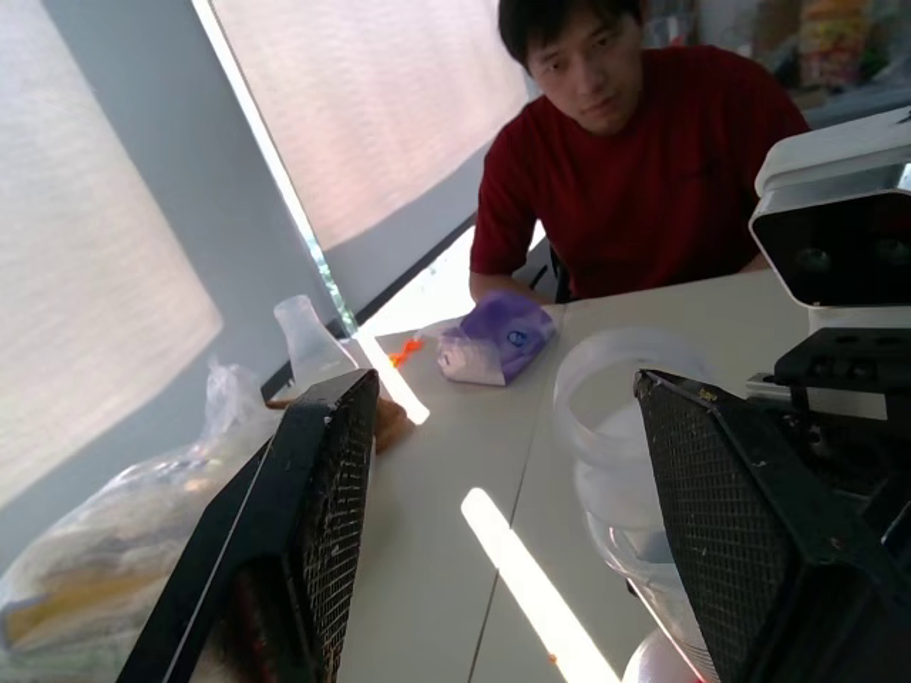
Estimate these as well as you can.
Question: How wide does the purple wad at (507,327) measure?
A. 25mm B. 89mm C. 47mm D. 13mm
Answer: B. 89mm

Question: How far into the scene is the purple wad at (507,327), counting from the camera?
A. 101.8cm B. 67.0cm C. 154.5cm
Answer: B. 67.0cm

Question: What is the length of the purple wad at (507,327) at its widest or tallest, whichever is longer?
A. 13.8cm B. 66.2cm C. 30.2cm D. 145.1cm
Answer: A. 13.8cm

